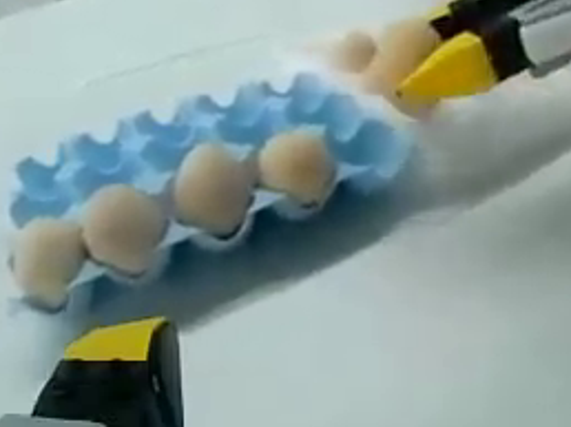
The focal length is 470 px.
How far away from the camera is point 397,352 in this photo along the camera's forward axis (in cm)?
19.6

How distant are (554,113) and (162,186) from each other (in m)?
0.268

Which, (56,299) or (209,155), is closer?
(56,299)

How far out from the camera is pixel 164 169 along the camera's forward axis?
280 millimetres

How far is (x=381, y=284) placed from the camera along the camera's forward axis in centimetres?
22.8

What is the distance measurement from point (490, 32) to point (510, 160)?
0.372ft

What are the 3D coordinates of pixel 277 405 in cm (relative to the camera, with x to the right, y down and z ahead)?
(-0.8, 8.0, 18.6)

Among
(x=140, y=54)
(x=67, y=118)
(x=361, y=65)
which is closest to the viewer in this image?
(x=361, y=65)

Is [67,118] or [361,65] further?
[67,118]

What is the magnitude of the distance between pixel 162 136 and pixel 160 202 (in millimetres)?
99

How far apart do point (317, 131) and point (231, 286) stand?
0.105m

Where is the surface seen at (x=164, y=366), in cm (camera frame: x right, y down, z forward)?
(-3.1, 3.8, 11.0)

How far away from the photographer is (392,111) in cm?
29.3

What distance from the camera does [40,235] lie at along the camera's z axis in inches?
8.09

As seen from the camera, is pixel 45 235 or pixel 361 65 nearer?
pixel 45 235

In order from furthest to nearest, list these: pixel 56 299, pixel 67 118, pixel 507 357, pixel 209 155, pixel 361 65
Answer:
pixel 67 118 → pixel 361 65 → pixel 209 155 → pixel 56 299 → pixel 507 357

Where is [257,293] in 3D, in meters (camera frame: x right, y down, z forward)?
(-0.015, 0.040, 0.236)

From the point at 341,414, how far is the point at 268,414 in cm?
2.9

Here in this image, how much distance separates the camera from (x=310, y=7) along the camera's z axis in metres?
0.623

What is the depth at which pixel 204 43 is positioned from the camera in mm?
541

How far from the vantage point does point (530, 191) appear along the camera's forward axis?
261mm

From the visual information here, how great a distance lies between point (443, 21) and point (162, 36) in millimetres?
439

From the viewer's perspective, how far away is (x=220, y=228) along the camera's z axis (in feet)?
0.753
